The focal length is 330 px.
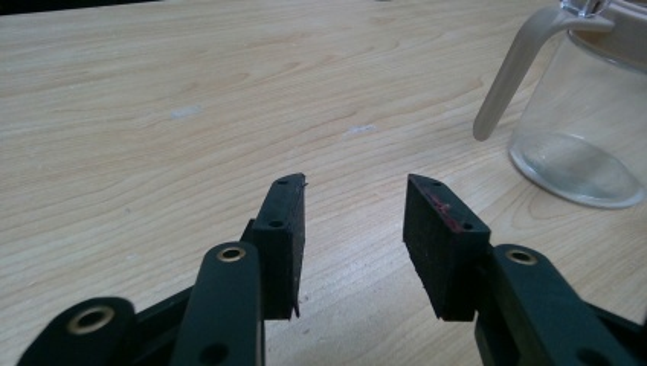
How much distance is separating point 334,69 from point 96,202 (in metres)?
0.209

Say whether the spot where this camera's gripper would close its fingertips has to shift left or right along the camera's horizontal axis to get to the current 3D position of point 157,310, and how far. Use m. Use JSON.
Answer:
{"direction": "left", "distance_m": 0.042}

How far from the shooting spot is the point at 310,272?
14.6 centimetres

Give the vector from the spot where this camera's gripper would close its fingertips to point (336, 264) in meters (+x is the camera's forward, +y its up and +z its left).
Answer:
(0.037, -0.030, 0.004)

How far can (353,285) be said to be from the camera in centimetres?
14.2

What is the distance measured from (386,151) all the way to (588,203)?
115 mm

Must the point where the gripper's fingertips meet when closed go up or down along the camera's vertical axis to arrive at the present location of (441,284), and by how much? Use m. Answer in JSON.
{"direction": "down", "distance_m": 0.018}

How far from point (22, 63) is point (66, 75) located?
0.163 ft

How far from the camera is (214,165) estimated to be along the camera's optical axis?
19.5 cm

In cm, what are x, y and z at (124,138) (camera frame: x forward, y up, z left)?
(21.1, 2.9, 12.7)

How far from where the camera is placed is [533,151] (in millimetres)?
190

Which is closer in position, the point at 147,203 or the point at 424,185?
the point at 424,185

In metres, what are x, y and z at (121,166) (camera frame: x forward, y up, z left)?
(0.191, 0.009, 0.117)

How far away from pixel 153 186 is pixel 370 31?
291 mm

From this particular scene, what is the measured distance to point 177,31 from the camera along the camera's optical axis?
34.2 centimetres

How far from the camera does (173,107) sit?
0.781 feet

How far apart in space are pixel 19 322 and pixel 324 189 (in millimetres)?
140

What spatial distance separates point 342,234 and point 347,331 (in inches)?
1.86

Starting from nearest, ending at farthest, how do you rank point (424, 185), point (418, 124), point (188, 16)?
point (424, 185), point (418, 124), point (188, 16)

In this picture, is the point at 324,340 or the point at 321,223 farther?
the point at 321,223

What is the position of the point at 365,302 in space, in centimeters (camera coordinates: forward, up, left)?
(13.7, -5.0, -1.8)

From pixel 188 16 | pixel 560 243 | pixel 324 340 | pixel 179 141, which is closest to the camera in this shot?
pixel 324 340

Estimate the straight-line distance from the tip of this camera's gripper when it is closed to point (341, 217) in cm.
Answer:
5.8

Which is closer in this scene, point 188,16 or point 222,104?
point 222,104

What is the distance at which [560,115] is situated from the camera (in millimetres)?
171

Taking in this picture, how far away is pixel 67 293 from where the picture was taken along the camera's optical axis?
0.441 ft

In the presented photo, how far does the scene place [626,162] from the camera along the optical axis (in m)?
0.163
